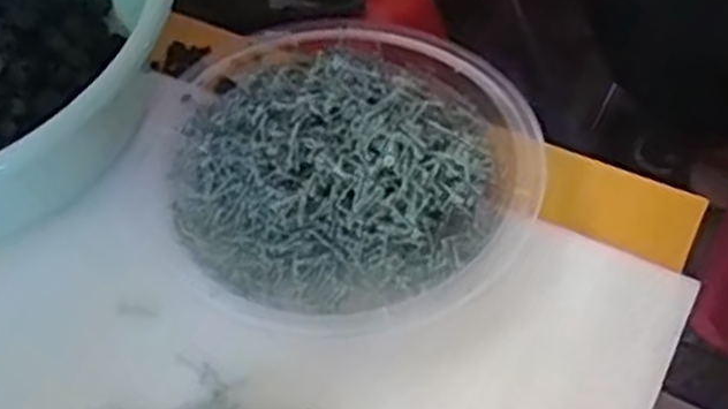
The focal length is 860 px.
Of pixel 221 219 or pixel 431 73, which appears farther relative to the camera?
pixel 431 73

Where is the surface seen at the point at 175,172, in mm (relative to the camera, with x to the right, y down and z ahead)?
(-117, -20, 535)

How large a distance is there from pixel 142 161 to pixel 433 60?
0.20 meters

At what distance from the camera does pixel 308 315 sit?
47.4 centimetres

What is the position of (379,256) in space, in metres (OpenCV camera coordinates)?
(0.009, 0.029, 0.486)

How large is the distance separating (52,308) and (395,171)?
21.2 cm

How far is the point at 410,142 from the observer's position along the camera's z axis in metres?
0.50

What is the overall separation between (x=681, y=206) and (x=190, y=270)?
0.30m

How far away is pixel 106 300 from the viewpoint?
48.8cm

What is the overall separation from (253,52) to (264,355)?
9.38 inches

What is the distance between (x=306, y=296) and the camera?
0.48 m

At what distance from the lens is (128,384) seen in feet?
1.50

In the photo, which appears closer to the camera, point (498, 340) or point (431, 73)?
point (498, 340)

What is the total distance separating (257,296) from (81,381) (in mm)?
106

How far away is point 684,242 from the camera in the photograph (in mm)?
543

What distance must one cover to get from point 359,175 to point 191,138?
12.1 centimetres

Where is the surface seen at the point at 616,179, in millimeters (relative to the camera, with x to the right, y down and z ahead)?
(157, -15, 547)

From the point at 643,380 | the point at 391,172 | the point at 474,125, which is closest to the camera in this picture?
the point at 643,380

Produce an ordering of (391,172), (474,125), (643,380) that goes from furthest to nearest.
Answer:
(474,125)
(391,172)
(643,380)

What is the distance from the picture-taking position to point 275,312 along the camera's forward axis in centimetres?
47.5

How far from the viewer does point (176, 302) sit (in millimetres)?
483

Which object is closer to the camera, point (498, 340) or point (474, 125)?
point (498, 340)

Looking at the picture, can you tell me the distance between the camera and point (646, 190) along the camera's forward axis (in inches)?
21.31
